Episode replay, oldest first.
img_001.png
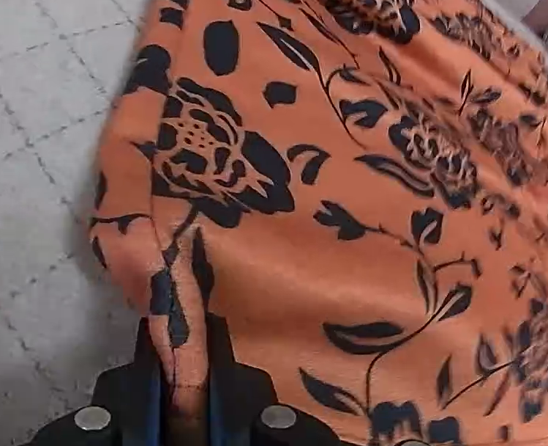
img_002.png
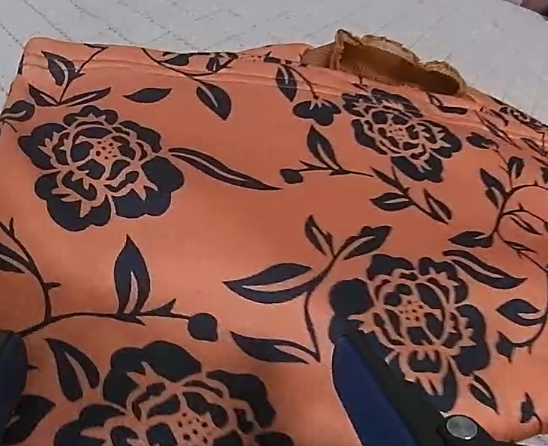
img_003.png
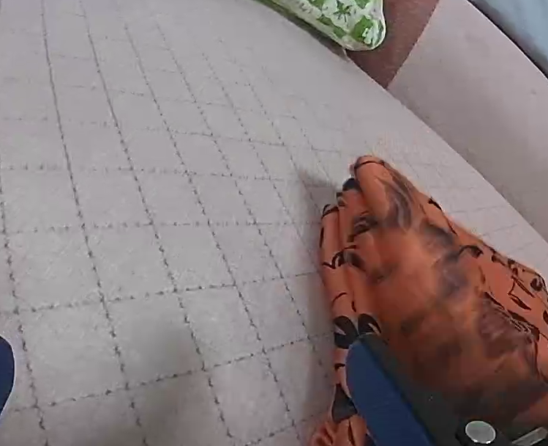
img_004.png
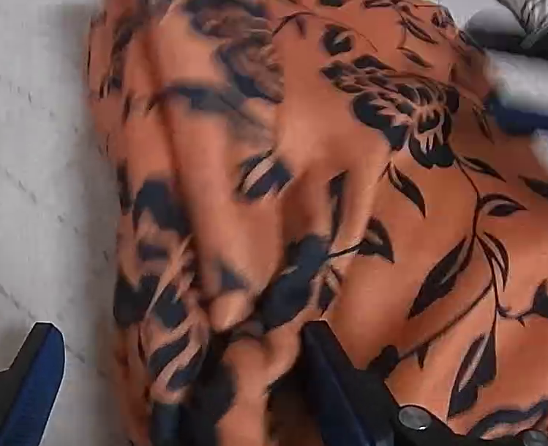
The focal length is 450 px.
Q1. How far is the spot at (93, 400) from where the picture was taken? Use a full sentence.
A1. The z-distance from the camera to the spot at (93, 400) is 4.2 in.

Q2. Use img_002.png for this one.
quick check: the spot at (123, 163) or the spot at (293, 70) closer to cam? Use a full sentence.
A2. When the spot at (123, 163) and the spot at (293, 70) are compared by distance to the camera, the closer is the spot at (123, 163).

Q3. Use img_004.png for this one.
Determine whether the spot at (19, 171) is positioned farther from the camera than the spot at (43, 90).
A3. No.

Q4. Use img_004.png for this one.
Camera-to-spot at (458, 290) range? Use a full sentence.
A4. The z-distance from the camera to the spot at (458, 290) is 4.8 in.

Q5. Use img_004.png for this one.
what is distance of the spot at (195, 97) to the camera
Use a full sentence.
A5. From the lens, the spot at (195, 97) is about 4.9 in away.

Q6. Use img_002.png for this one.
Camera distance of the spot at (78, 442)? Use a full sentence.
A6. The spot at (78, 442) lies at roughly 4.3 in from the camera.

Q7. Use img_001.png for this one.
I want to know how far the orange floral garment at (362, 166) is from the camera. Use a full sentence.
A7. From the look of it, the orange floral garment at (362, 166) is 7.6 in from the camera.

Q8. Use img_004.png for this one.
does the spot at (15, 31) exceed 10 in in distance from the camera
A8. No.

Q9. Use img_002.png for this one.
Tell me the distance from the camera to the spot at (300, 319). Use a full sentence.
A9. The estimated depth of the spot at (300, 319) from the camera is 6.0 in.

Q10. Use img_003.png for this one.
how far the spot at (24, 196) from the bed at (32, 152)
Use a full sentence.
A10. A string stretched from the spot at (24, 196) to the bed at (32, 152) would measure 1.2 in.

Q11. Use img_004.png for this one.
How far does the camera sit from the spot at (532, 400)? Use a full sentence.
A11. The distance between the camera and the spot at (532, 400) comes out to 4.5 in.

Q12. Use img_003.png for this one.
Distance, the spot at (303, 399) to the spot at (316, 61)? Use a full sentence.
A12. The segment joining the spot at (303, 399) and the spot at (316, 61) has a length of 16.8 in.

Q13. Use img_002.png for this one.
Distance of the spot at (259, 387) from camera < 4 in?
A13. No.

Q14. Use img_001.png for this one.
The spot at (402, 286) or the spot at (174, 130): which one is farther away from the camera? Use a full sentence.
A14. From the camera's viewpoint, the farther of the spot at (402, 286) and the spot at (174, 130) is the spot at (402, 286).

